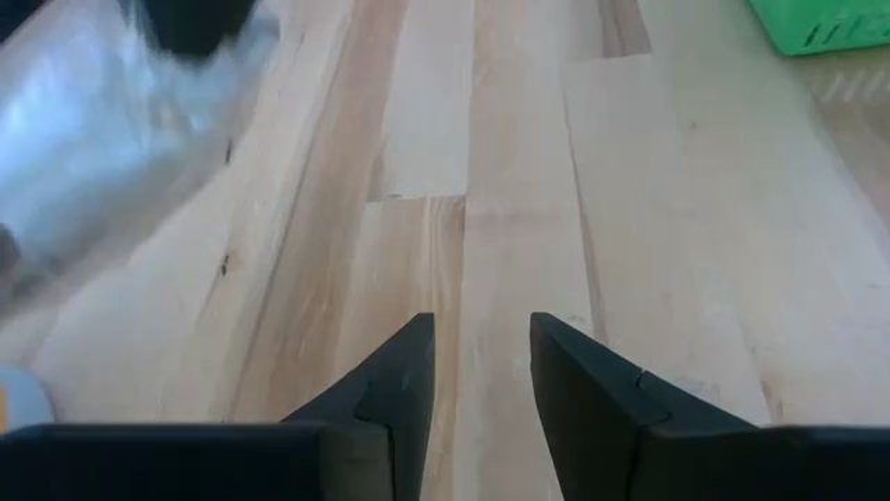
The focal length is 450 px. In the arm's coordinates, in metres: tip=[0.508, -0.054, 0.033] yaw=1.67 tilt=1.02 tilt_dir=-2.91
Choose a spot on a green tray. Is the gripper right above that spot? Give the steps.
Green tray: pixel (814, 27)
Going straight down, the gripper lands at: (506, 390)
Offset right in the image ≈ 0.134 m
Offset up in the image ≈ 0.127 m
Image right, in the arm's axes = (cos(yaw), sin(yaw)) = (cos(1.67), sin(1.67)) = (-0.099, 0.995)
Image up, in the arm's axes = (-sin(yaw), cos(yaw)) = (-0.995, -0.099)
Move = offset right × image right + offset up × image up = 0.134 × (-0.099, 0.995) + 0.127 × (-0.995, -0.099) = (-0.140, 0.121) m
Target = tip + move = (0.508, -0.054) + (-0.140, 0.121) = (0.368, 0.067) m
Distance to move = √((-0.140)² + 0.121²) = 0.185 m
Lined up (within 0.02 m)? 0.185 ≥ 0.02, so no
